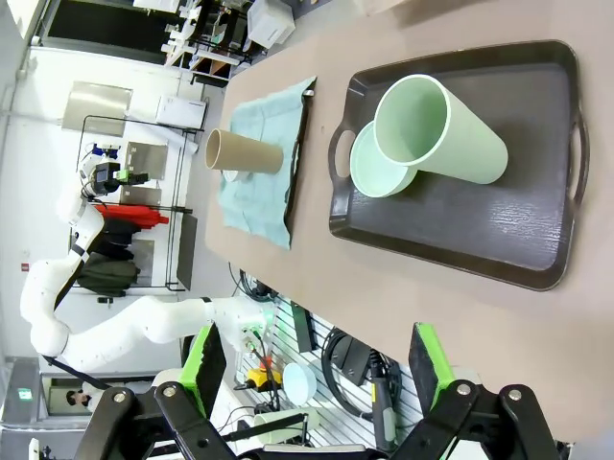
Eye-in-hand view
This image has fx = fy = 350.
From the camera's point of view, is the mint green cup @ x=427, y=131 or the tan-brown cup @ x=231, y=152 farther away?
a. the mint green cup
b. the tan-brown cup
b. the tan-brown cup
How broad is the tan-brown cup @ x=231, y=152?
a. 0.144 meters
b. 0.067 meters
b. 0.067 meters
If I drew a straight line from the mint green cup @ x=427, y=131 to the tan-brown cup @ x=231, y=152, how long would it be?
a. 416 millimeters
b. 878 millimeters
a. 416 millimeters
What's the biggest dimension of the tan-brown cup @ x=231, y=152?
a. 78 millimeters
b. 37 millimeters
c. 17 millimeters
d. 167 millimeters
d. 167 millimeters
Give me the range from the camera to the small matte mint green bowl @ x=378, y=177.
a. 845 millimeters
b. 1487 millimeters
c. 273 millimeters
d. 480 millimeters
d. 480 millimeters
